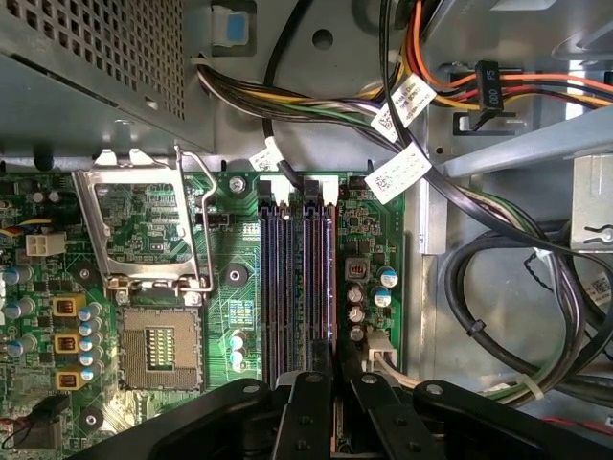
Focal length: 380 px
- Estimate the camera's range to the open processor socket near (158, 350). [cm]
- approx. 18.6 cm
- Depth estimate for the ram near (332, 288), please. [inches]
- approx. 6.4 in
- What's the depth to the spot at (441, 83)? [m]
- approx. 0.149 m
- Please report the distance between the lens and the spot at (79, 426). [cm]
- approx. 19.2 cm
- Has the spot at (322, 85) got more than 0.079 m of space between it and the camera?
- yes
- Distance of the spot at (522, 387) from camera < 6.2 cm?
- no
